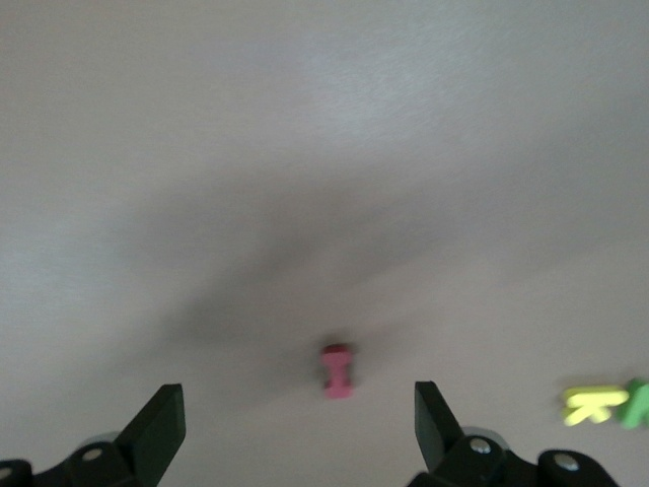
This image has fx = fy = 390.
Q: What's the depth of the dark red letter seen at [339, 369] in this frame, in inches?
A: The dark red letter seen at [339, 369] lies at roughly 9 inches from the camera.
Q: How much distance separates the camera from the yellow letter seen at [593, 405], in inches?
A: Relative to the camera, the yellow letter seen at [593, 405] sits at a depth of 10 inches.
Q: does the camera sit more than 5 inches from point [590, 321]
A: Yes
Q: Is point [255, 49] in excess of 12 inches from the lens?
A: No
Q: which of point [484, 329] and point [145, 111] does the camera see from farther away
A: Of point [484, 329] and point [145, 111], the one sitting further away is point [484, 329].
